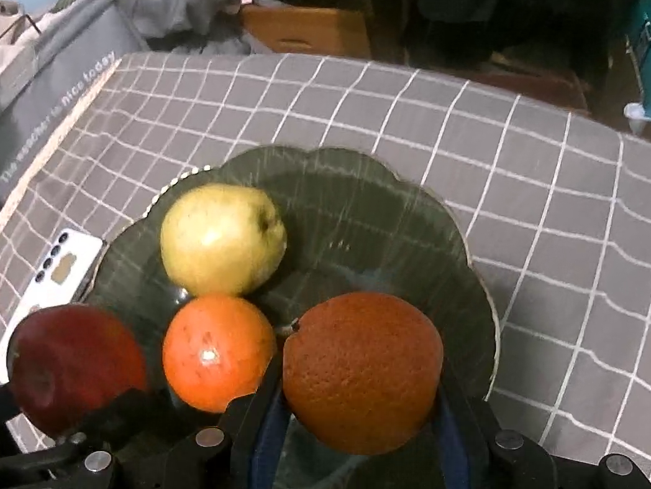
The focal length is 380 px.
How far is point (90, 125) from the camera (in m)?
0.345
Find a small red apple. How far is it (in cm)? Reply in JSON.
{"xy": [72, 356], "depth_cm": 12.9}
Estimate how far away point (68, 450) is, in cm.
9.5
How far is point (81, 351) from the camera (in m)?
0.133
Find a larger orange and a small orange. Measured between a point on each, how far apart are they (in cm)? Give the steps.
Larger orange: at (363, 358), depth ≈ 9.0 cm
Small orange: at (218, 347), depth ≈ 16.5 cm
Offset across the image ≈ 6.7 cm
Depth offset = 16.5 - 9.0 = 7.5 cm
Distance = sqrt(offset across the image^2 + depth offset^2) = sqrt(6.7^2 + 7.5^2) = 10.1 cm
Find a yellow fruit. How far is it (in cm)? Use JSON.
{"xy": [221, 235], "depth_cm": 18.9}
